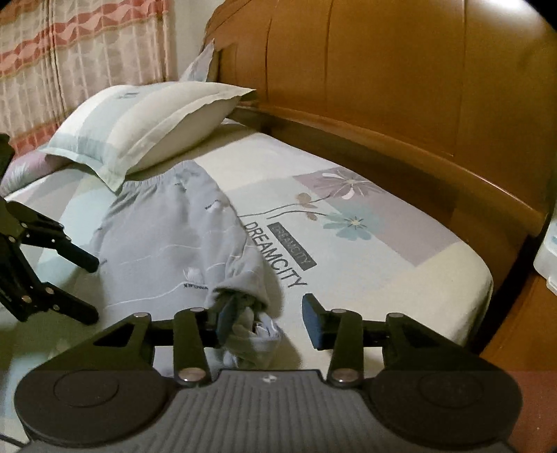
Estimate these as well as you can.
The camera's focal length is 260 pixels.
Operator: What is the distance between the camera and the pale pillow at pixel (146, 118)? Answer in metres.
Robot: Around 0.418m.
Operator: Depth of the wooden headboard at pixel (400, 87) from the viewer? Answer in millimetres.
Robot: Roughly 272mm.
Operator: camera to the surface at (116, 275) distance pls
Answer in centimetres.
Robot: About 21.8cm from the camera.
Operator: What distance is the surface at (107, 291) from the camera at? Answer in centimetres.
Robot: Maybe 20.2cm.
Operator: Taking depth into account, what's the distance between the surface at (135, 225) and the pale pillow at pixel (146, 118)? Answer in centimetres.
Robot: About 26.2cm apart.
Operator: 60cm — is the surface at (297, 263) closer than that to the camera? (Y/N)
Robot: Y.
